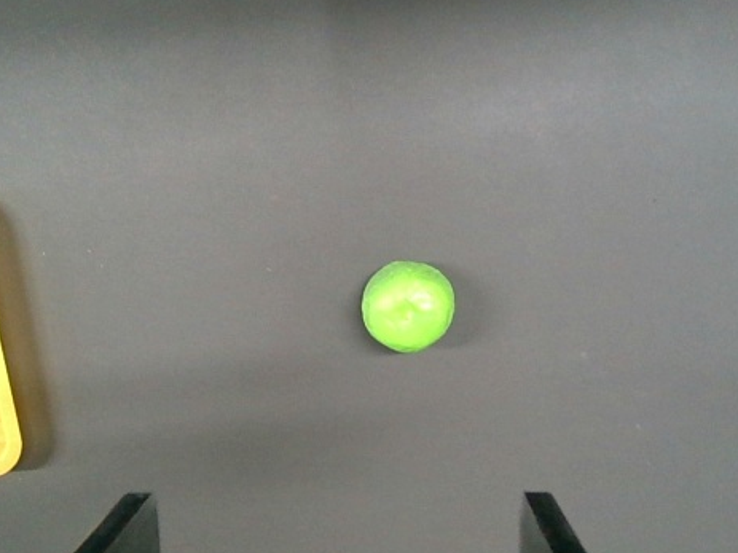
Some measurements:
[INFO] pixel <410, 195> z distance from camera (centimetres): 54
[INFO] lens-to-pixel <345, 142> distance (centimetres): 54
[INFO] distance from pixel <547, 233> to pixel <74, 343> (centimetres): 45
[INFO] pixel <547, 233> distance from viewpoint (centimetres): 54
[INFO] pixel <534, 249> range from camera (centimetres): 55
[INFO] pixel <236, 325> camera distance (centimetres): 57
[INFO] camera range to pixel <99, 376> (centimetres): 58
